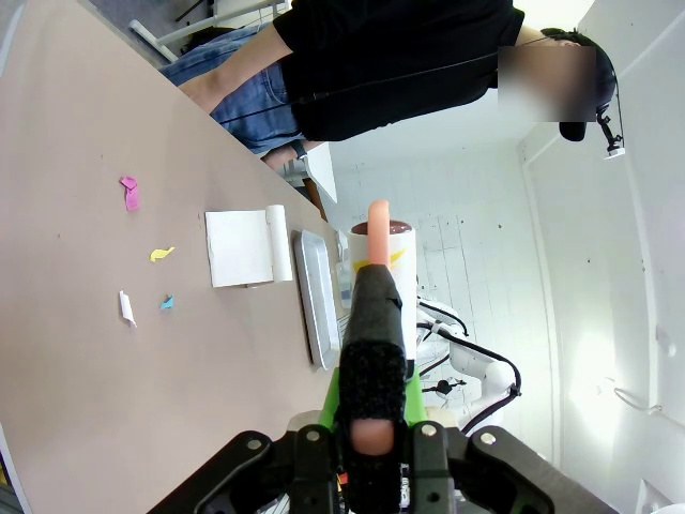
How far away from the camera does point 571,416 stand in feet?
10.666

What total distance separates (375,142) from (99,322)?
4.121 meters

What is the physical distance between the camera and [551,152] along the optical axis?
3.168 m

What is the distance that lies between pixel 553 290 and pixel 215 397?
12.949ft

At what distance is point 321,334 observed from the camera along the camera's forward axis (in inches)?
41.92

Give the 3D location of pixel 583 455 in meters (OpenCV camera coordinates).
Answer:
(2.281, 1.825, 2.881)

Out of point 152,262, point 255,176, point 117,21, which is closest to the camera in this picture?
point 152,262

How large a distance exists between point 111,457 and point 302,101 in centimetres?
69.5

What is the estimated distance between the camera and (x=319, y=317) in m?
1.082

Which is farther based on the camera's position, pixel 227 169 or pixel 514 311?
pixel 514 311

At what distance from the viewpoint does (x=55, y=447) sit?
19.6cm

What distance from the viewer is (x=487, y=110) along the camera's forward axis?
11.388 ft

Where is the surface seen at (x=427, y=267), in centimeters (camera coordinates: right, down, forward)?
(92.2, 4.2, 421.6)

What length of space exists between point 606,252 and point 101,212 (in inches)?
120.82

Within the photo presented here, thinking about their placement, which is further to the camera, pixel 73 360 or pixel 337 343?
pixel 337 343

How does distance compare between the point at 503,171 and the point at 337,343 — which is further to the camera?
the point at 503,171

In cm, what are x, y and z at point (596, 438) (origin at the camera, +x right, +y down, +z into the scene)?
(220.5, 152.6, 264.4)

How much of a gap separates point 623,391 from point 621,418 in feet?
0.755

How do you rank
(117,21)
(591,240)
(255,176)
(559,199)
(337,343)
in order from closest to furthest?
(255,176), (337,343), (117,21), (591,240), (559,199)

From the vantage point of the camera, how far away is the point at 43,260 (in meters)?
0.222

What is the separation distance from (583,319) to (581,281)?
1.136ft

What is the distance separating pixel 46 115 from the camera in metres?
0.226

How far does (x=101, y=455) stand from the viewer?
0.783ft
